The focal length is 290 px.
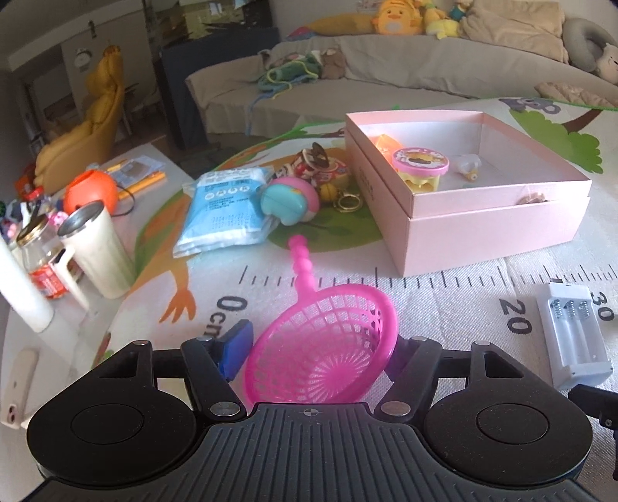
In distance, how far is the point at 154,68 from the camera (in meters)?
1.727

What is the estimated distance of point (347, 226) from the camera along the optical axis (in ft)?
0.841

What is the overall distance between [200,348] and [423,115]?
34.6 cm

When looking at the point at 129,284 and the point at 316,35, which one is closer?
the point at 129,284

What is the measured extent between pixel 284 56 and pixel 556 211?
1968 mm

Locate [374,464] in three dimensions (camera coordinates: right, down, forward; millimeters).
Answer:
(12, 40, 44)

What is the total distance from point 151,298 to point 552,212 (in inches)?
13.48

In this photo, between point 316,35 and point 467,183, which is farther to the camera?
point 316,35

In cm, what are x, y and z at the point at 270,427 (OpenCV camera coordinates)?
(-0.8, 3.7, 5.4)

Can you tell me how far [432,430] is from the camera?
0.051 meters

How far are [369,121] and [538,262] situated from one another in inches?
9.27

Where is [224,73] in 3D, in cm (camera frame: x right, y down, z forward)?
(-59.3, -125.4, 165.3)

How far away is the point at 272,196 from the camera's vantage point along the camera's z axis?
0.229m

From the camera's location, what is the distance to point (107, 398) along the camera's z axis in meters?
0.055

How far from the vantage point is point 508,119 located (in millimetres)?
507

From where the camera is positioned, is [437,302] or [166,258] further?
[166,258]

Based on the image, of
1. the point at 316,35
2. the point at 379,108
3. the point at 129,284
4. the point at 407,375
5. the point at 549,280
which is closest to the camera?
the point at 407,375

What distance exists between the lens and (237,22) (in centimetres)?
176.6

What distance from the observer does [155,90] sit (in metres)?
2.930

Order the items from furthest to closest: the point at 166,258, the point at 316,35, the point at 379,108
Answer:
the point at 316,35 → the point at 379,108 → the point at 166,258

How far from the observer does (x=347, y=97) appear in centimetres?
104.2

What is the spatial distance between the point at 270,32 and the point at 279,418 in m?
2.579

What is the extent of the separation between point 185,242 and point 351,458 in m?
0.212
